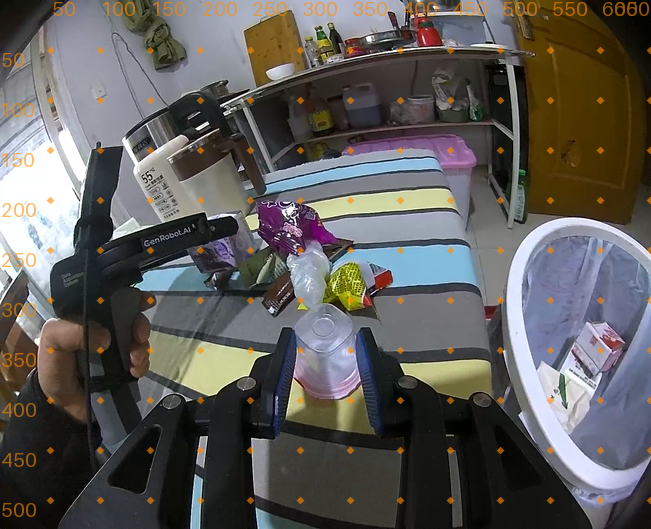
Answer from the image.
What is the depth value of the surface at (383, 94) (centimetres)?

roughly 96.8 centimetres

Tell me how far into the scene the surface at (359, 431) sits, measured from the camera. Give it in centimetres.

roughly 11.3 centimetres

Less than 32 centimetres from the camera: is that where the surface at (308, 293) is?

yes

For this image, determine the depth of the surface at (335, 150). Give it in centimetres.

roughly 118.2 centimetres

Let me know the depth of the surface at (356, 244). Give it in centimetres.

roughly 22.5 centimetres

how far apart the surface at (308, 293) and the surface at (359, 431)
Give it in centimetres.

roughly 8.2 centimetres

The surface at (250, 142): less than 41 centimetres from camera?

no

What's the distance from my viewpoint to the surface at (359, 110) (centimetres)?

roughly 95.1 centimetres

